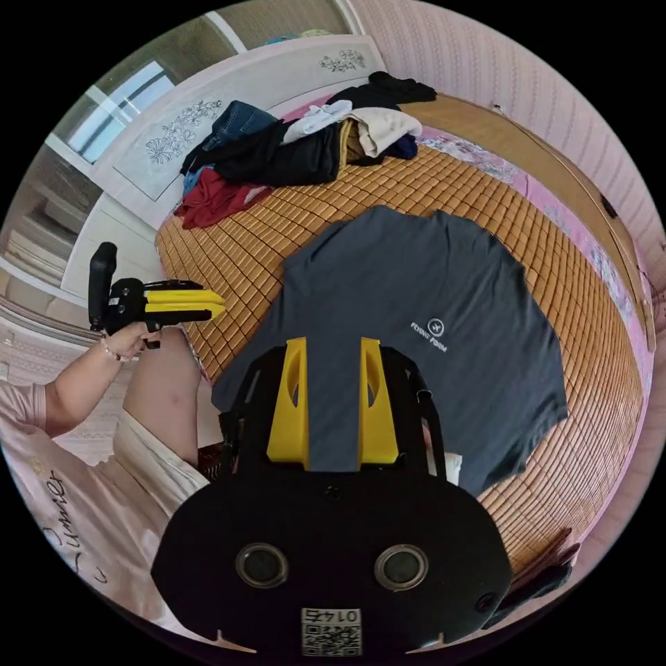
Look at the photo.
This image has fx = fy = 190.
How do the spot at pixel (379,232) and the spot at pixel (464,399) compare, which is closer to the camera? the spot at pixel (464,399)
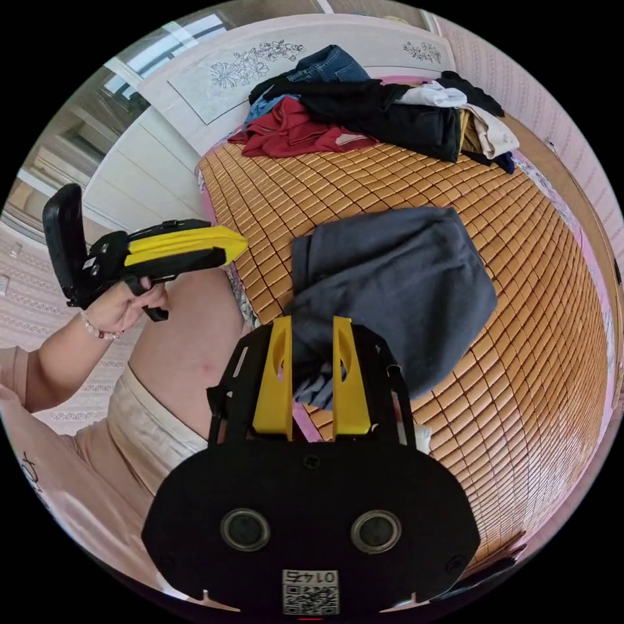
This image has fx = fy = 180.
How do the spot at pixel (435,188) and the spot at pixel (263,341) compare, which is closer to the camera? the spot at pixel (263,341)
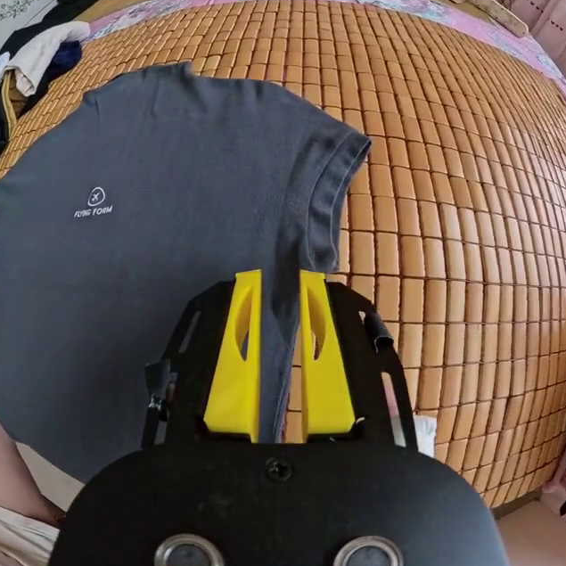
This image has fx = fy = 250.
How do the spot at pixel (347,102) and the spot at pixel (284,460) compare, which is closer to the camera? the spot at pixel (284,460)
